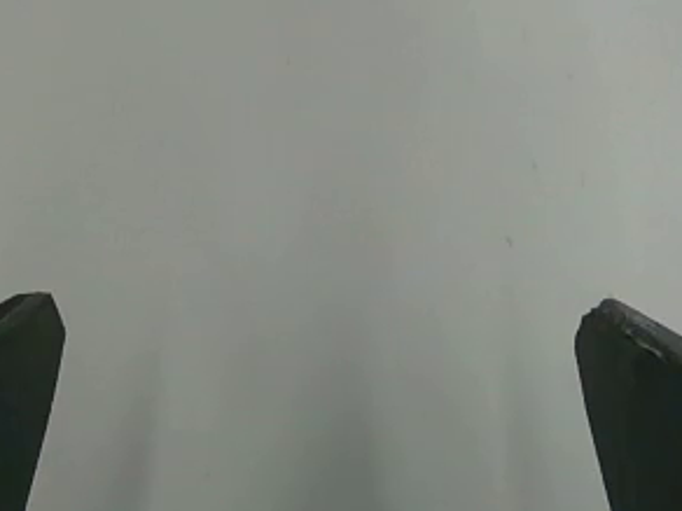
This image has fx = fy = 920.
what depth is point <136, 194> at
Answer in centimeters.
Close to 27.6 centimeters.

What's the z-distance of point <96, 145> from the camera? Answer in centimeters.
Around 28.7 centimeters.

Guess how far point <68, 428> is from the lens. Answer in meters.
Maybe 0.240 meters.

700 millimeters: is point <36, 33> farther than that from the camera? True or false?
false

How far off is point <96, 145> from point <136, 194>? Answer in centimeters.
approx 2.5 centimeters

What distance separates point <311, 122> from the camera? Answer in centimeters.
Close to 28.7 centimeters.

